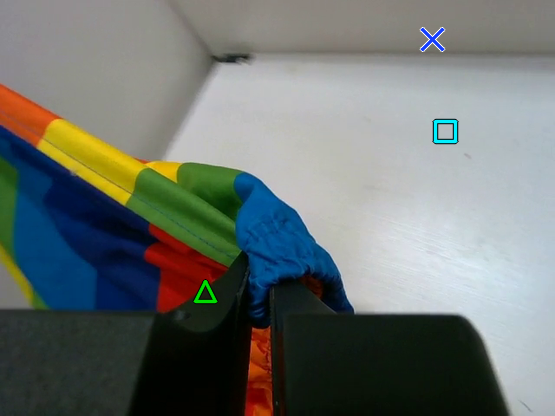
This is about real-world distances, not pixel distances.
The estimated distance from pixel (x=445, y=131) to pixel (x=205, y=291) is 24.4 inches.
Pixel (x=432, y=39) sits 25.4 inches from the camera.
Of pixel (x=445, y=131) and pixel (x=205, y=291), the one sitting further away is pixel (x=445, y=131).
